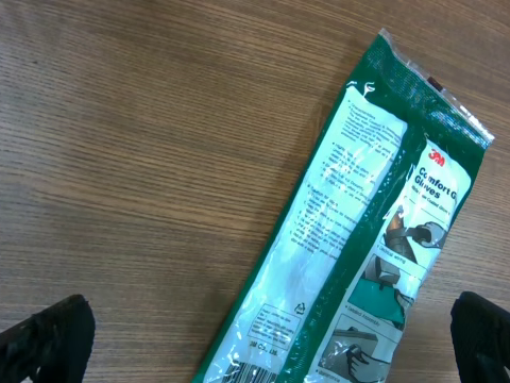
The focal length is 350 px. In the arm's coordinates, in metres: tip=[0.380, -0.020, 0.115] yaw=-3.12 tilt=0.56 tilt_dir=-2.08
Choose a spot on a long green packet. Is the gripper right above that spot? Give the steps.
Long green packet: pixel (313, 326)
Spot straight below the gripper: (210, 247)
Error right in the picture ≈ 0.068 m
Error up in the picture ≈ -0.052 m
Picture right, in the arm's axes = (cos(yaw), sin(yaw)) = (cos(-3.12), sin(-3.12)) = (-1.000, -0.022)
Picture up, in the arm's axes = (-sin(yaw), cos(yaw)) = (0.022, -1.000)
Move = error right × picture right + error up × picture up = 0.068 × (-1.000, -0.022) + (-0.052) × (0.022, -1.000) = (-0.069, 0.051) m
Target = tip + move = (0.380, -0.020) + (-0.069, 0.051) = (0.311, 0.031) m
Distance to move = √((-0.069)² + 0.051²) = 0.086 m
Lined up (within 0.02 m)? 0.086 ≥ 0.02, so no
